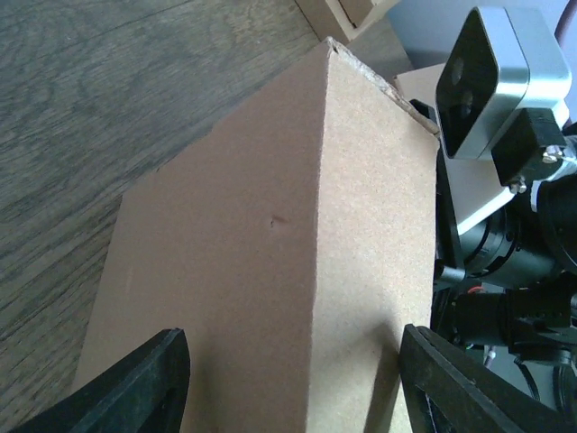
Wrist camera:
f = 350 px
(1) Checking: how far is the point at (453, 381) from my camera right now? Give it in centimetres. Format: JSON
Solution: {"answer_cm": 6.4}
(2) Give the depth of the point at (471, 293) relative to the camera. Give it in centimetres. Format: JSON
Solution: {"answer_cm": 44.0}
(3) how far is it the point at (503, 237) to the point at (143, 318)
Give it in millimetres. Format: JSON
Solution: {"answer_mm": 178}
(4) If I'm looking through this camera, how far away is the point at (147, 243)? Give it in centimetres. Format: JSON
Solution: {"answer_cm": 16.1}
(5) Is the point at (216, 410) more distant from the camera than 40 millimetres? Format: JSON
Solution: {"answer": true}
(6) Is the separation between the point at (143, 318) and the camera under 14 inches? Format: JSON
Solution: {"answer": true}
